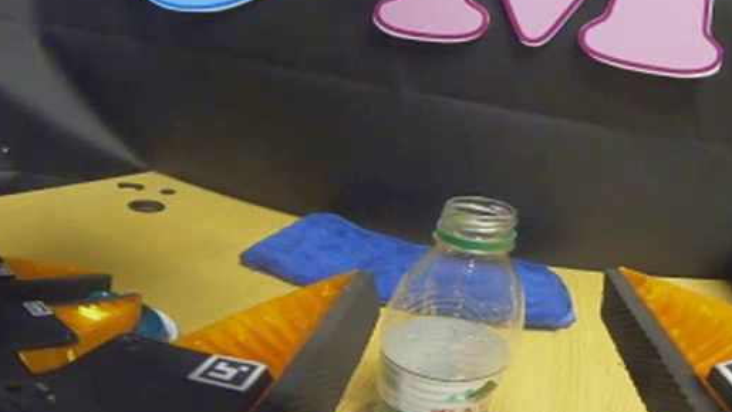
Q: How far away does pixel (418, 348) sit from the point where this was shot, in mm?
A: 249 millimeters
Q: pixel (364, 290) further from lens than pixel (226, 17)
(Y/N)
A: N
Q: Report the depth value at pixel (208, 94). (Unit: mm)
A: 685 millimeters
